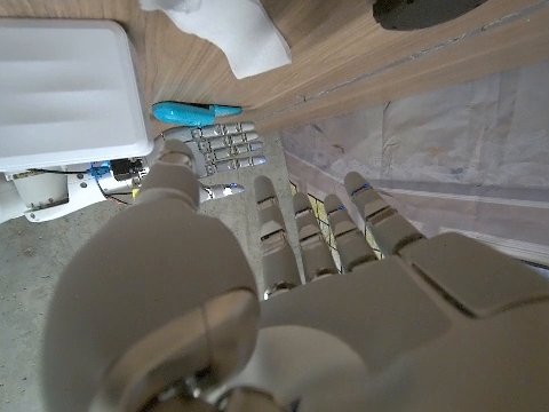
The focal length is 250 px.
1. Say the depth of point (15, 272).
0.757 m
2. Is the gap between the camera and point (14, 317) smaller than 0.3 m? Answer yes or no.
no
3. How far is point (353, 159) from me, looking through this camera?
0.734 m
